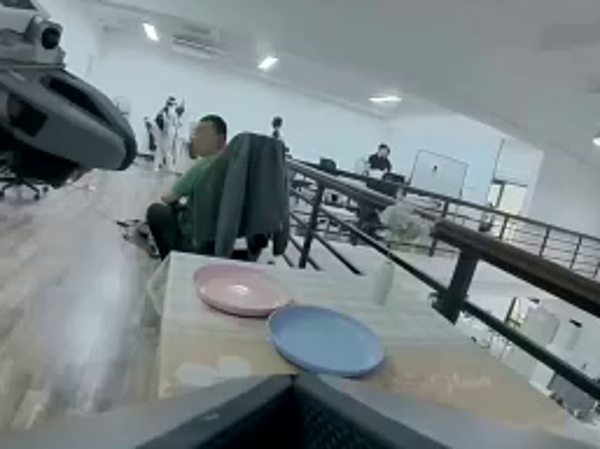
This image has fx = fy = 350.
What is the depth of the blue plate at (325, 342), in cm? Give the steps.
Actual size ≈ 24.2 cm
Edges: (269, 332), (384, 351)
Size in pixels = √((384 - 269)² + (351 - 332)²) = 117 px
Distance from the camera = focal length × actual size / size in pixels = 350 × 24.2 / 117 = 72.4 cm
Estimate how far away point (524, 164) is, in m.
5.125
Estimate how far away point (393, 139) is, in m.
5.862
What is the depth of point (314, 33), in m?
3.709
